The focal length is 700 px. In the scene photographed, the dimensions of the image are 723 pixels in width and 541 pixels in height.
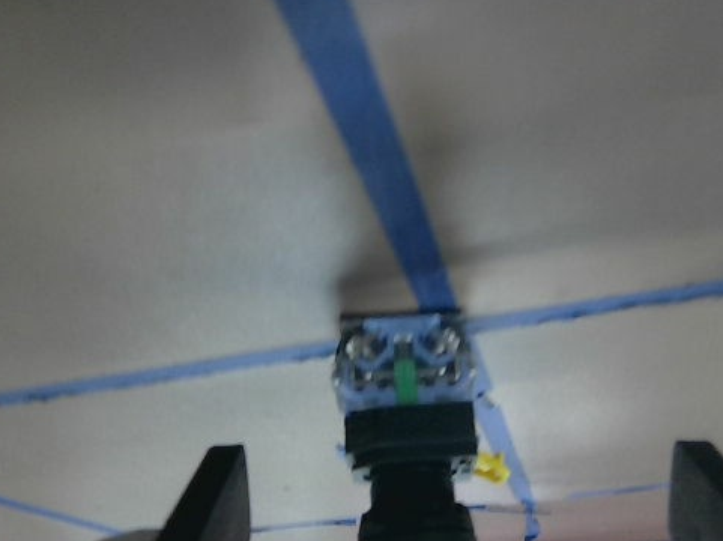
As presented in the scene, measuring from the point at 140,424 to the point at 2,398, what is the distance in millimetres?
46

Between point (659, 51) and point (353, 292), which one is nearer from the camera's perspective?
point (659, 51)

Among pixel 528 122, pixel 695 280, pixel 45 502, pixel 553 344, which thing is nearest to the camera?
pixel 528 122

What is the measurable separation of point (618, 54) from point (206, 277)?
4.06 inches

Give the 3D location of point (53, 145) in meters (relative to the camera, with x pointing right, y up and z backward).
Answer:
(-0.054, 0.022, -0.127)

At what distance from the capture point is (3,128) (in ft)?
0.40

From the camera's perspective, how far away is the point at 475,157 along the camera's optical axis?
0.13m

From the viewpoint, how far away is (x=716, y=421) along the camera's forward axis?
10.87 inches

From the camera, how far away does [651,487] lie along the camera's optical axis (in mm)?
378

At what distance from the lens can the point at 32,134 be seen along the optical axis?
12.4cm

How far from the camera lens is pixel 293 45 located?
10.7 cm

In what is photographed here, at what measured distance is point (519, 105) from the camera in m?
0.12

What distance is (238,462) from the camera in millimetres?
136

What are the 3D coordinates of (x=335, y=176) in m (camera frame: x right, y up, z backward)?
(-0.005, 0.018, -0.135)

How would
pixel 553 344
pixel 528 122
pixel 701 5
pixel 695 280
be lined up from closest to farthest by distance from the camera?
pixel 701 5, pixel 528 122, pixel 695 280, pixel 553 344

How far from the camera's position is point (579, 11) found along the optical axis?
102mm

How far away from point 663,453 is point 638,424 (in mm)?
53

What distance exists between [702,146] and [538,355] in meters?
0.10

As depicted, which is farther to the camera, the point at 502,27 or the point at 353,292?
the point at 353,292

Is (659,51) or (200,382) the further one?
(200,382)

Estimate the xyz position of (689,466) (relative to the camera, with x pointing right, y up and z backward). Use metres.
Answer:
(0.061, -0.037, -0.128)

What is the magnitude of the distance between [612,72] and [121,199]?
0.307 feet

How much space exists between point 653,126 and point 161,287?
4.53 inches
